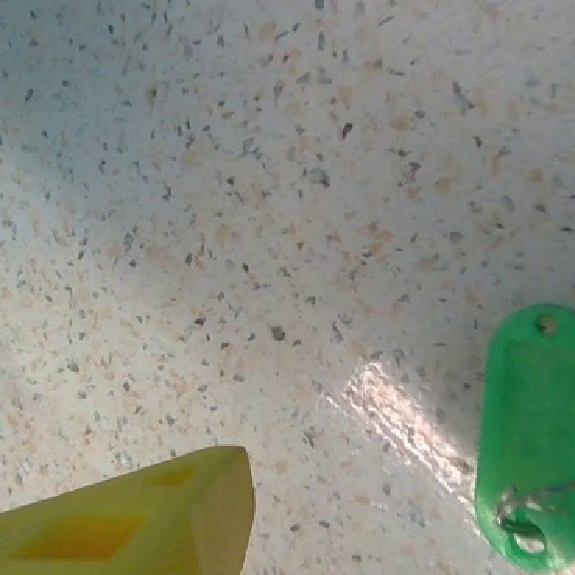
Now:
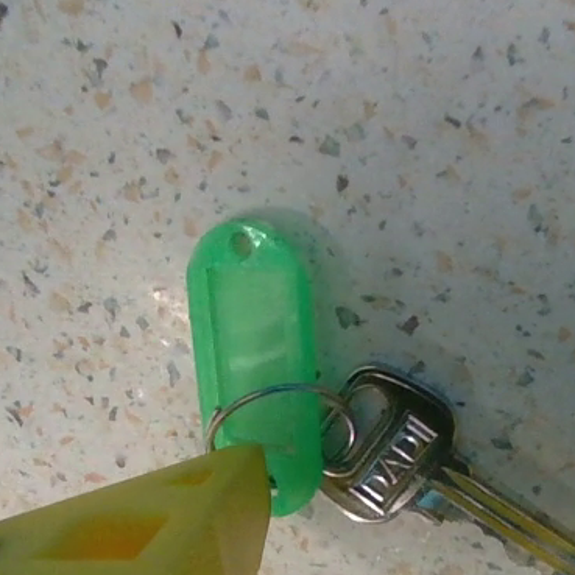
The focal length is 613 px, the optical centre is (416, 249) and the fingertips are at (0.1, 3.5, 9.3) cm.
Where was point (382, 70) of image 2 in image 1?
out of view
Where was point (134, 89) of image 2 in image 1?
[438, 185]
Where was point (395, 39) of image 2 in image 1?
out of view
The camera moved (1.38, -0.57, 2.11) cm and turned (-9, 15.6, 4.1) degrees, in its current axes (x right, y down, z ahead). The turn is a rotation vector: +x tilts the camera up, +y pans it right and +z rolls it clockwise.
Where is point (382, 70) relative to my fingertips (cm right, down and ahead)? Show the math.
Same point in image 1: out of view, so can't triangulate
Estimated depth ≈ 8.8 cm
Right of the camera = (x − centre x) × depth ÷ focal length = (382 − 416) × 8.8 ÷ 613 = -0.5 cm
Down from the camera = (y − centre y) × depth ÷ focal length = (70 − 249) × 8.8 ÷ 613 = -2.6 cm
From the fingertips = (right, down, depth) − fingertips = (-0.5, -2.6, 8.8) − (0.1, 3.5, 9.3) = (-0.6, -6.1, -0.5) cm
Between the fingers? no
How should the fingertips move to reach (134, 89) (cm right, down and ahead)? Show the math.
Same point in image 1: (438, 185)
Lens distortion: small
Corrected for the turn = (438, 185) rotated by (9, -15.6, -4.1) degrees = (258, 86)
Parallax in x = 258 − 134 = 124 px
Pixels from centre = 258 − 416 = -158 px
Depth = (focal length × move right − pixels from centre × move ahead) ÷ parallax = (613 × 1.38 − (-158) × 2.11) ÷ 124 = (845.94 − (-333.38)) ÷ 124 = 1179.32 ÷ 124 = 9.5 cm
Right of the camera = (x − centre x) × depth ÷ focal length = (134 − 416) × 9.5 ÷ 613 = -4.4 cm
Down from the camera = (y − centre y) × depth ÷ focal length = (89 − 249) × 9.5 ÷ 613 = -2.5 cm
From the fingertips = (right, down, depth) − fingertips = (-4.4, -2.5, 9.5) − (0.1, 3.5, 9.3) = (-4.5, -6.0, 0.2) cm
Between the fingers? no
